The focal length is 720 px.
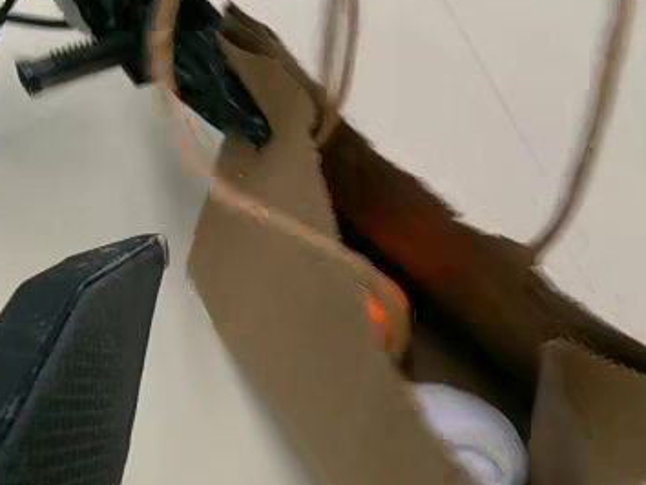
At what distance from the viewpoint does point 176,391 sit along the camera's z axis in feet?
1.194

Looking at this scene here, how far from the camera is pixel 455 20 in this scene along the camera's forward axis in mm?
564

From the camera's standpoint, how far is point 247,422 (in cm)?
35.8

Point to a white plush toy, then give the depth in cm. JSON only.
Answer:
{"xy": [479, 443], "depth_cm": 30.3}

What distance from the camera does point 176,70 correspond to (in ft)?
0.935

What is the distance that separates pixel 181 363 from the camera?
372mm

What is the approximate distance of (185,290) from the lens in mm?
392

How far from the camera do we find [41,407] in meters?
0.066

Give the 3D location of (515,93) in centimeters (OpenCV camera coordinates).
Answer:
(14.1, -10.9, 51.7)

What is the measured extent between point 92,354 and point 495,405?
0.915 ft

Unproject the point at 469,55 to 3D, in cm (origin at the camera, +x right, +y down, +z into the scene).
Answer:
(11.3, -14.4, 54.0)

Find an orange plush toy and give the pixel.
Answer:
(375, 307)

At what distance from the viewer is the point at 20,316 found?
0.246ft
